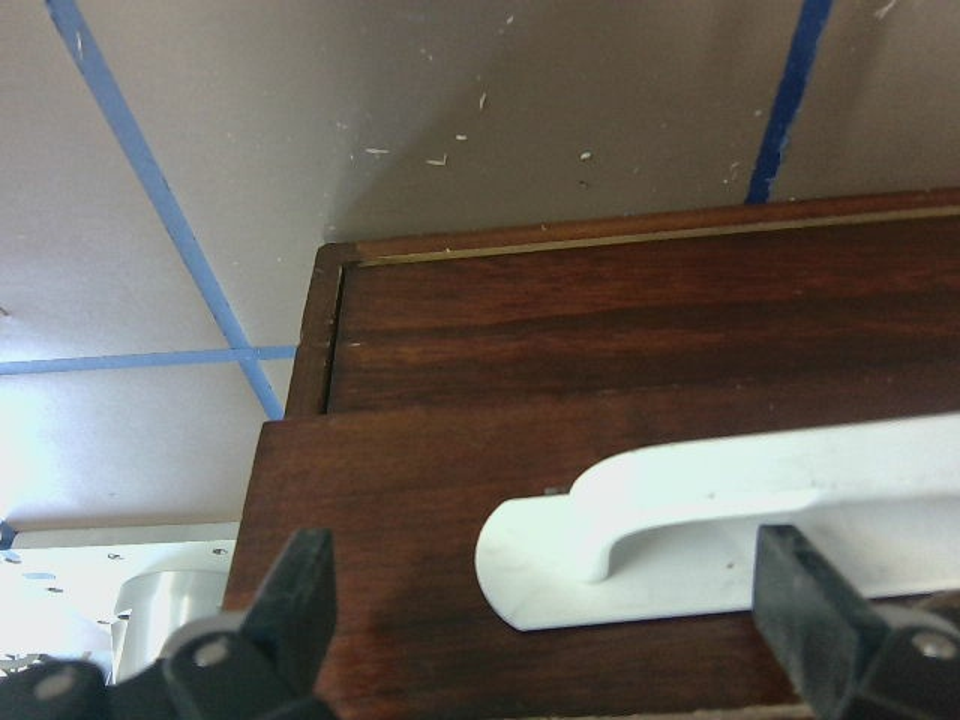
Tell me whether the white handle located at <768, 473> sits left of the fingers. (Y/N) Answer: N
